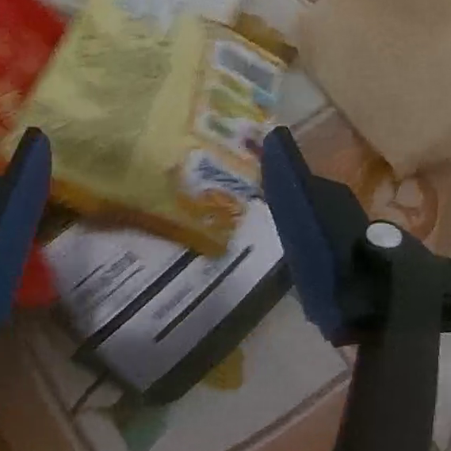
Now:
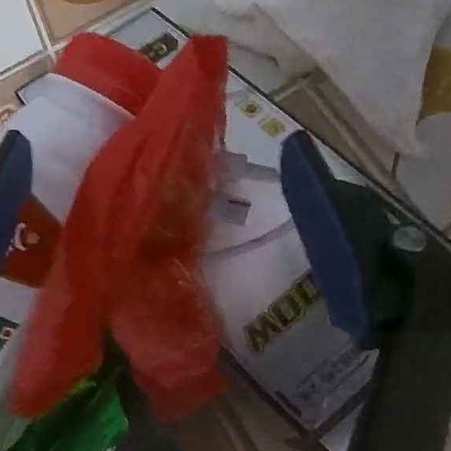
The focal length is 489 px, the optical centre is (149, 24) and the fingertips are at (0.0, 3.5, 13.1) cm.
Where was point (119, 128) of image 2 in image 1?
out of view
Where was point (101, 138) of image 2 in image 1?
out of view
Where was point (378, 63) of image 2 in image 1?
[164, 19]
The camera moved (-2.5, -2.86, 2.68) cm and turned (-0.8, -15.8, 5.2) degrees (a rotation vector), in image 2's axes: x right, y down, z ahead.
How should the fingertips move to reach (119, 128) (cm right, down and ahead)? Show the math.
In image 1: out of view, so can't triangulate
Estimated depth ≈ 13.7 cm
Right of the camera = (x - centre x) · depth / focal length = (119 - 149) · 13.7 / 489 = -0.8 cm
Down from the camera = (y - centre y) · depth / focal length = (128 - 24) · 13.7 / 489 = 2.9 cm
From the fingertips = (right, down, depth) - fingertips = (-0.8, 2.9, 13.7) - (0.0, 3.5, 13.1) = (-0.8, -0.6, 0.6) cm
Between the fingers? maybe
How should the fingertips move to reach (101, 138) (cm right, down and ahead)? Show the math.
In image 1: out of view, so can't triangulate
Estimated depth ≈ 13.5 cm
Right of the camera = (x - centre x) · depth / focal length = (101 - 149) · 13.5 / 489 = -1.3 cm
Down from the camera = (y - centre y) · depth / focal length = (138 - 24) · 13.5 / 489 = 3.1 cm
From the fingertips = (right, down, depth) - fingertips = (-1.3, 3.1, 13.5) - (0.0, 3.5, 13.1) = (-1.3, -0.4, 0.4) cm
Between the fingers? maybe
